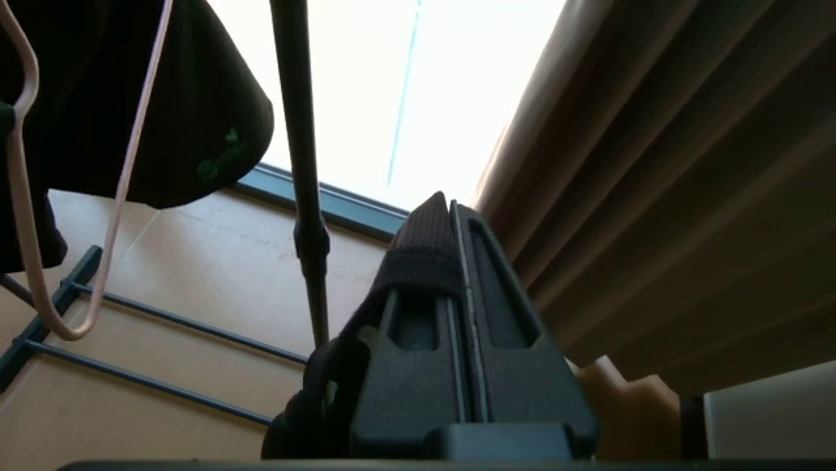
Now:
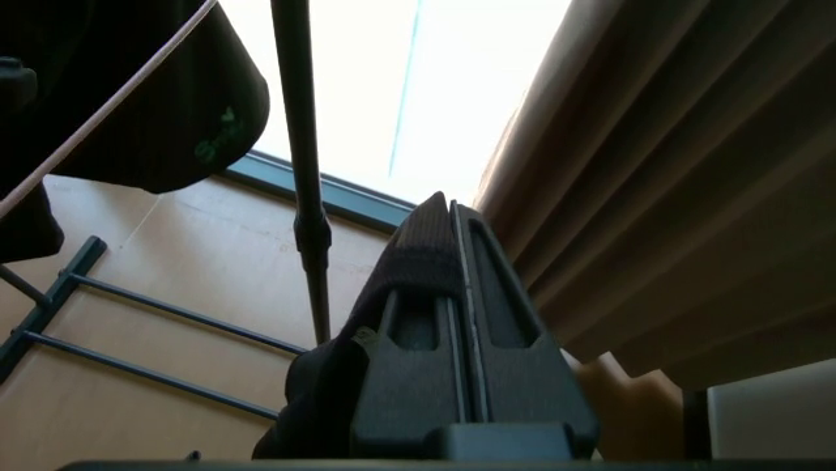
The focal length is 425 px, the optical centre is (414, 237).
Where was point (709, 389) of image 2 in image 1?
[706, 394]
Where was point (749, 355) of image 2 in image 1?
[744, 359]
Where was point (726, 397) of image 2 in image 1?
[723, 402]
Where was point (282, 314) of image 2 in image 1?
[282, 322]
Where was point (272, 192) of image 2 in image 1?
[272, 202]
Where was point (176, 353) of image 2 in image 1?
[177, 362]
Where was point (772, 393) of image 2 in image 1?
[767, 397]
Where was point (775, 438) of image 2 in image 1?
[770, 442]
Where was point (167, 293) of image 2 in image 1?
[168, 302]
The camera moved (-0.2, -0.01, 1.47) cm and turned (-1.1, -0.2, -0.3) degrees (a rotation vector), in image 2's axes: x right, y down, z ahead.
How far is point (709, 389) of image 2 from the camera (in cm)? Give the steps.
Match in image 1: (706, 394)
Lens distortion: small
With the camera's turn undone = (706, 394) rotated by (1.1, 0.2, 0.3) degrees = (705, 387)
Shift in x = 705 - 709 = -4 px, too small to triangulate
Estimated depth ~ 108.1 cm
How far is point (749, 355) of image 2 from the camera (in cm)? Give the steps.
Match in image 1: (744, 359)
Lens distortion: small
With the camera's turn undone = (744, 359) rotated by (1.1, 0.2, 0.3) degrees = (744, 352)
Shift in x = 744 - 749 = -5 px, too small to triangulate
Estimated depth ~ 98.5 cm
